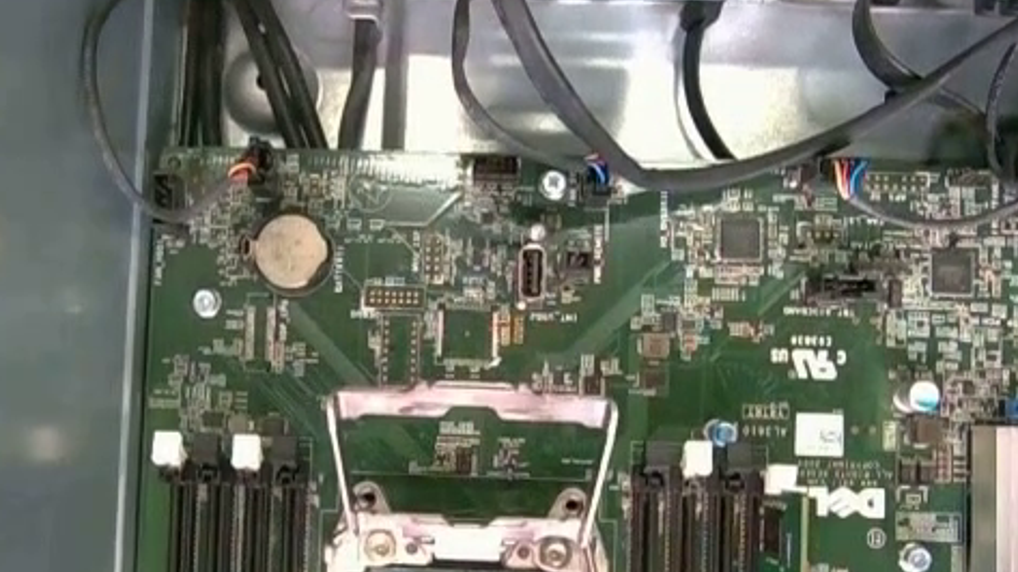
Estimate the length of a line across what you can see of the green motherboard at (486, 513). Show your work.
Actual size ≈ 22.4 cm
Opposite edges: (140, 513), (969, 513)
Size in the image = 969 − 140 = 829 px
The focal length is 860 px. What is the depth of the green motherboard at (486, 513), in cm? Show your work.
Depth = focal length × actual size / size in the image = 860 × 22.4 / 829 = 23.2 cm
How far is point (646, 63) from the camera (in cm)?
25.0
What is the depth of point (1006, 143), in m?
0.229
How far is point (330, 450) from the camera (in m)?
0.233
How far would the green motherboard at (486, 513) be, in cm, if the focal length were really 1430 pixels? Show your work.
Depth = focal length × actual size / size in the image = 1430 × 22.4 / 829 = 38.6 cm
